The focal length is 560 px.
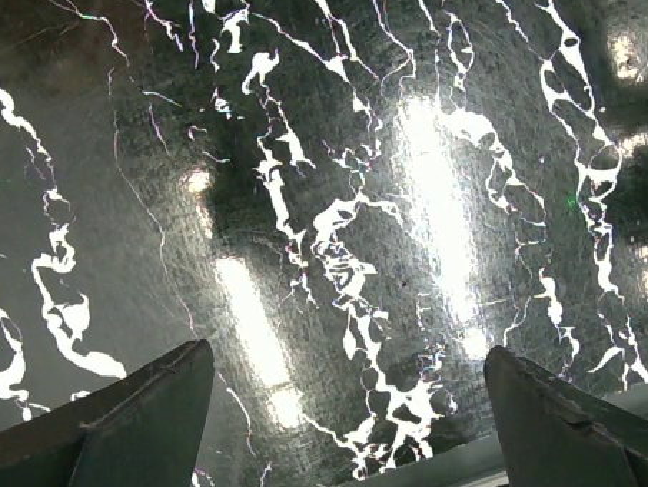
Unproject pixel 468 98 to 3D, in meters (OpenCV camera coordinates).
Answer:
(0.071, -0.071, 0.275)

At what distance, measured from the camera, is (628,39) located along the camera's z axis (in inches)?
10.86

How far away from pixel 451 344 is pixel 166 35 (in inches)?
8.16

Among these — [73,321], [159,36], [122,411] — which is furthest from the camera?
[73,321]

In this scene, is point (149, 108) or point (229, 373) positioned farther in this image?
point (229, 373)

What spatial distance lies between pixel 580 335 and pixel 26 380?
0.975 ft

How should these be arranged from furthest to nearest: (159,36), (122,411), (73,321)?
(73,321), (159,36), (122,411)

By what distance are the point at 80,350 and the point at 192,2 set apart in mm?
174

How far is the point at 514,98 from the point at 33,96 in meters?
0.224

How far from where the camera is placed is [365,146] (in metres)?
0.276

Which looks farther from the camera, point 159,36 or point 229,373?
point 229,373

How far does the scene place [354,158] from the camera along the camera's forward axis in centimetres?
27.7

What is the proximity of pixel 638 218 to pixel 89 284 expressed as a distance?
11.36 inches

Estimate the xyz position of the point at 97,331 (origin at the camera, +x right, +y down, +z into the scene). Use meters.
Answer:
(-0.113, 0.044, 0.283)

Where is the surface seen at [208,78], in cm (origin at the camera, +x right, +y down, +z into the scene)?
(-5.3, -7.5, 26.4)

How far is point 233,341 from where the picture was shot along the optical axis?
0.289 meters

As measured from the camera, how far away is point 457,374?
0.304 m

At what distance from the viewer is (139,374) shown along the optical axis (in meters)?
0.116

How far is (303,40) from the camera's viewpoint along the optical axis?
10.41 inches

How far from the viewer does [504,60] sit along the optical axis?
273mm

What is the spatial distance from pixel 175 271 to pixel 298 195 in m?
0.071

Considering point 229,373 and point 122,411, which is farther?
point 229,373

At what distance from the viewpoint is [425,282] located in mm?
292
